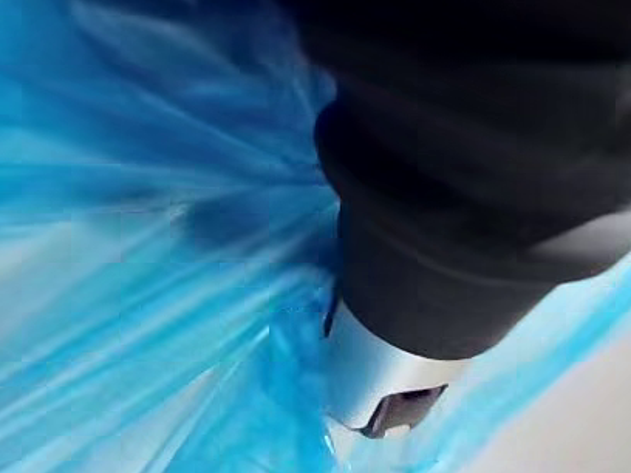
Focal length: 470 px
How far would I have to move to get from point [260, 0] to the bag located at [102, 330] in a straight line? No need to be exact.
0.09 m
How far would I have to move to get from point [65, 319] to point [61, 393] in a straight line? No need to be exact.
0.02 m
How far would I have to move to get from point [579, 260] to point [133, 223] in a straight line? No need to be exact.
0.10 m
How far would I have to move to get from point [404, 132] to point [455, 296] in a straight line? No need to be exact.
0.04 m
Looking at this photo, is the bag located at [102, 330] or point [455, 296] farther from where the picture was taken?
the bag located at [102, 330]
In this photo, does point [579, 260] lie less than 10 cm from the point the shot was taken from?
yes
